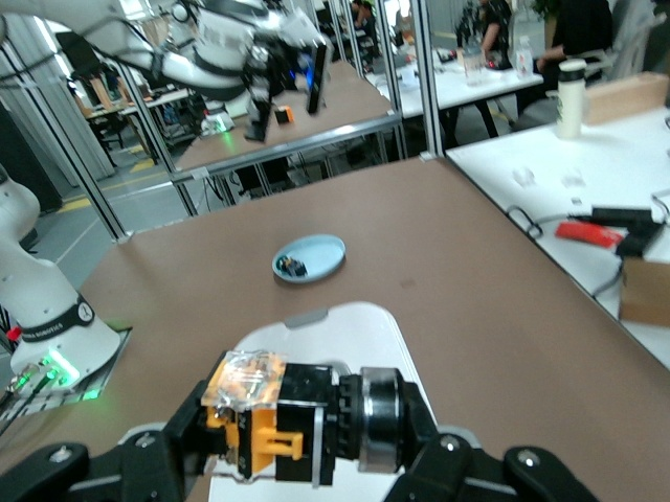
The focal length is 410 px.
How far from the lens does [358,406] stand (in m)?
0.129

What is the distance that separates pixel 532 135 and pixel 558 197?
1.559 ft

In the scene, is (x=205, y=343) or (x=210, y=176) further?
(x=210, y=176)

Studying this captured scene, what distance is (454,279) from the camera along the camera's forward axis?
32.32 inches

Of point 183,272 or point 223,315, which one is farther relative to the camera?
point 183,272

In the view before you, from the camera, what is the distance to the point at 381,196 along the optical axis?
122.3 centimetres

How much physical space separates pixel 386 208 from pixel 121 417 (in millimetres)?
799

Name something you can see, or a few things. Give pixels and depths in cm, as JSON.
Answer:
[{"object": "white box", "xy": [351, 327], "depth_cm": 53.3}]

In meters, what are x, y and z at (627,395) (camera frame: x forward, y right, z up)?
(0.538, 0.389, -0.192)

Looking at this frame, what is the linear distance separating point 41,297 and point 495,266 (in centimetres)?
88.0

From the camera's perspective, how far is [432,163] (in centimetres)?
134.4

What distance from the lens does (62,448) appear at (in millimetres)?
106

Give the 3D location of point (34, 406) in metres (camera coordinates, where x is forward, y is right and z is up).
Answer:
(0.800, -0.605, -0.307)

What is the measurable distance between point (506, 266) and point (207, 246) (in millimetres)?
833

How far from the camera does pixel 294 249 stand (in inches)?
40.58

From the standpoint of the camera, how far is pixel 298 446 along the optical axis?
123mm

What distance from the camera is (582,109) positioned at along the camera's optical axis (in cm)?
129.2

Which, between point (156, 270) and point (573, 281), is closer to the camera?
point (573, 281)
